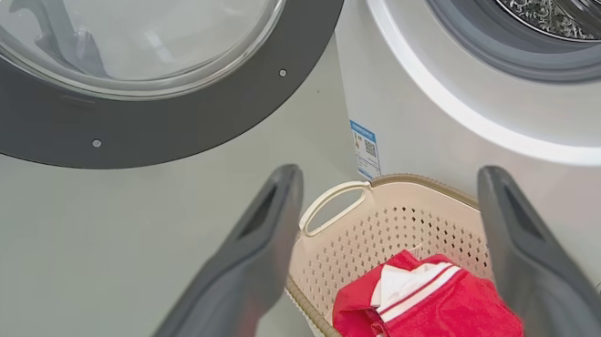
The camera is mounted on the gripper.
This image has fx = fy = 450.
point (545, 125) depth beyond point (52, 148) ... 5.7 cm
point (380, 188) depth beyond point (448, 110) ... 9.1 cm
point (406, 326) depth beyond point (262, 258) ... 34.3 cm
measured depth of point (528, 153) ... 41.0 cm
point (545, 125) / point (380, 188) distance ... 21.9 cm
